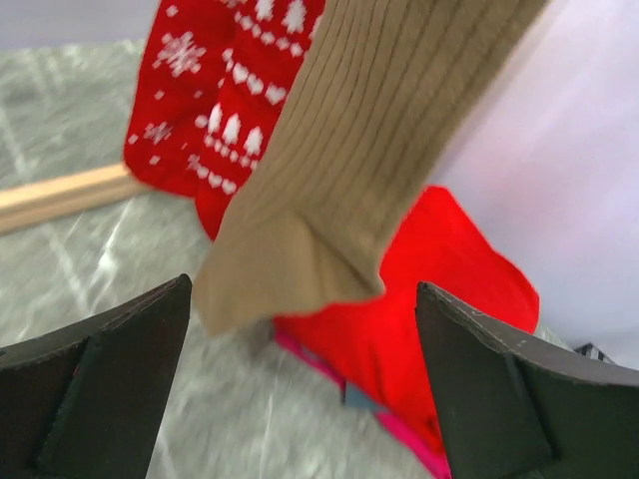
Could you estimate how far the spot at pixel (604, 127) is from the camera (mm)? The camera is separated from the spot at pixel (604, 127) by 411 mm.
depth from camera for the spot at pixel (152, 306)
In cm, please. The distance between the lens and the spot at pixel (152, 306) is 11.5 cm.
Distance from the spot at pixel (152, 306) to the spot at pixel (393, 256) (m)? A straight line from the spot at pixel (393, 256) to the spot at pixel (152, 306) would be 0.303 m long.
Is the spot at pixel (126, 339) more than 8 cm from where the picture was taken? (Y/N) Y
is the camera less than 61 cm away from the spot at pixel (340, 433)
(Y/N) Y
